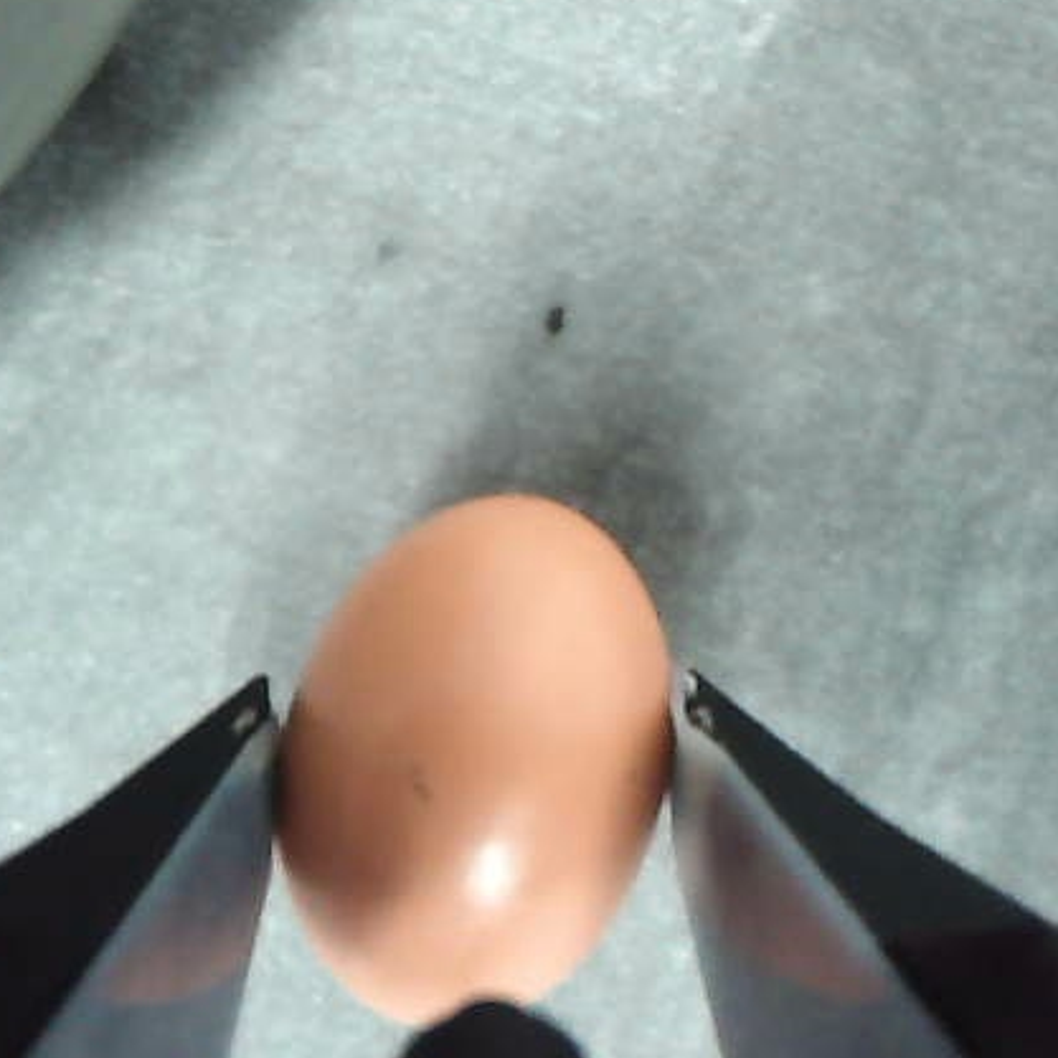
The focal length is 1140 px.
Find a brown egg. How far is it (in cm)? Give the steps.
Position in the image: (473, 754)
Edges: (383, 1011), (566, 508)
Size in the image = √((566 - 383)² + (1011 - 508)²) = 535 px
Physical size ≈ 5.5 cm
Distance = focal length × physical size / size in the image = 1140 × 5.5 / 535 = 11.7 cm
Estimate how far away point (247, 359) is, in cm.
15.5
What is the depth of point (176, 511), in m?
0.157
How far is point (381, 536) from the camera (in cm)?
15.4
